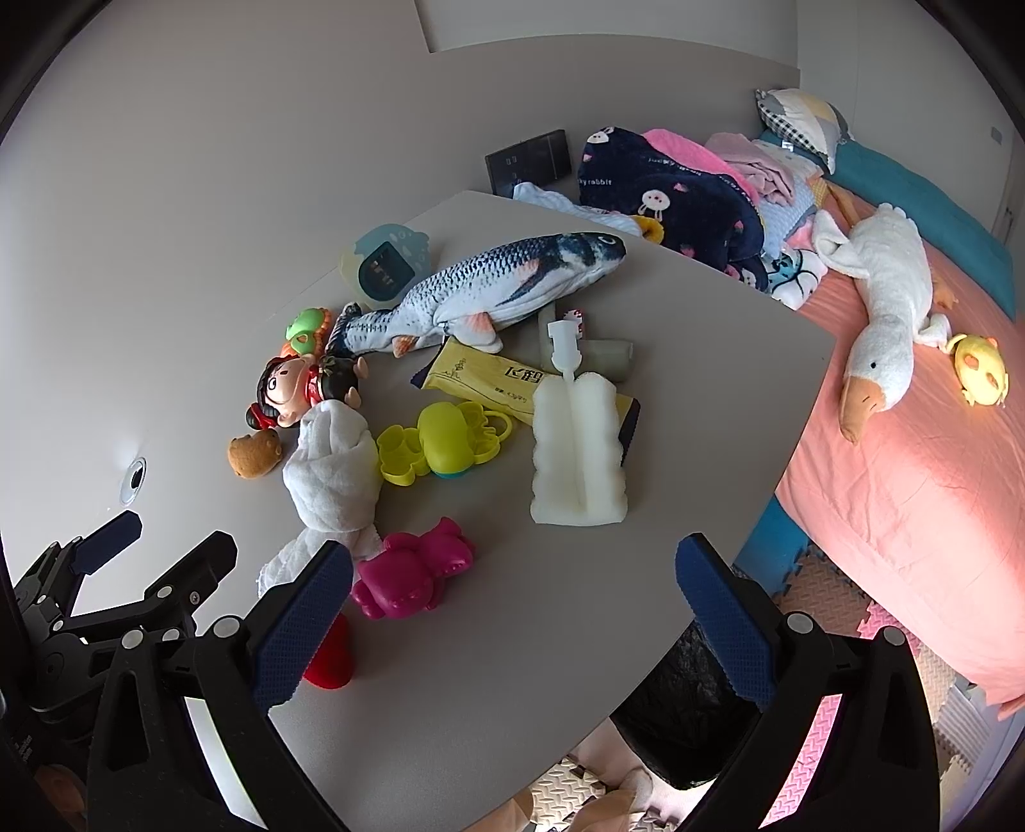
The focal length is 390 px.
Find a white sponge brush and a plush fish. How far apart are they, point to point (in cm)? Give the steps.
White sponge brush: at (581, 441), depth ≈ 20.3 cm
Plush fish: at (492, 281), depth ≈ 25.1 cm
Difference in the image plane ≈ 11.7 cm
Depth difference = 25.1 − 20.3 = 4.8 cm
Distance = √(difference in the image plane² + depth difference²) = √(11.7² + 4.8²) = 12.6 cm
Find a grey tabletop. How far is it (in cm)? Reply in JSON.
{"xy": [705, 358], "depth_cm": 25.7}
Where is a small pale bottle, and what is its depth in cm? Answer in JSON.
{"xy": [605, 356], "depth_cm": 23.7}
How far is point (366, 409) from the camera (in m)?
0.28
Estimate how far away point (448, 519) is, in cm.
20.3
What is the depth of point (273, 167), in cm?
29.7
